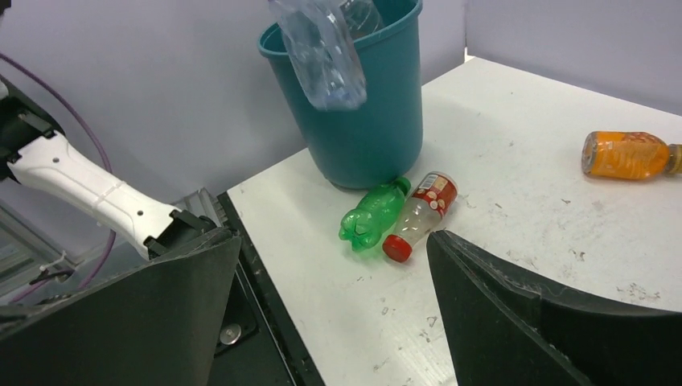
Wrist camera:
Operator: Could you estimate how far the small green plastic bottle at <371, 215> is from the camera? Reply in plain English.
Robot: Looking through the camera, the small green plastic bottle at <371, 215> is about 49.8 cm away.
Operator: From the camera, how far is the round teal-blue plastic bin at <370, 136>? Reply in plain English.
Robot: The camera sees the round teal-blue plastic bin at <370, 136> at a depth of 51.5 cm.
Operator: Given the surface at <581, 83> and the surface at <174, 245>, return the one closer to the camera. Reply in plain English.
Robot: In the depth comparison of the surface at <581, 83> and the surface at <174, 245>, the closer one is the surface at <174, 245>.
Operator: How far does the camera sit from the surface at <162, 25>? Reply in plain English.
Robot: The surface at <162, 25> appears at a camera distance of 56.4 cm.
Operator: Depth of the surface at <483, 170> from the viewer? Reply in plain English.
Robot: Seen from the camera, the surface at <483, 170> lies at a depth of 59.0 cm.
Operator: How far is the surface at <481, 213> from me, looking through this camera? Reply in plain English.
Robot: The surface at <481, 213> lies at roughly 52.5 cm from the camera.
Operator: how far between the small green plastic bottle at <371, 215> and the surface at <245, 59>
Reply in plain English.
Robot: As the crow flies, the small green plastic bottle at <371, 215> to the surface at <245, 59> is 39.2 cm.
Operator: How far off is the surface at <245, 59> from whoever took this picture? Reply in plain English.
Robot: In this image, the depth of the surface at <245, 59> is roughly 65.5 cm.
